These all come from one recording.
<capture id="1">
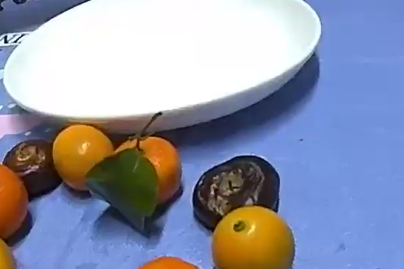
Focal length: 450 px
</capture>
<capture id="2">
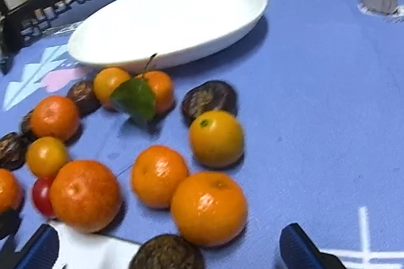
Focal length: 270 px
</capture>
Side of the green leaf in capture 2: left.
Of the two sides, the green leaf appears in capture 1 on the left.
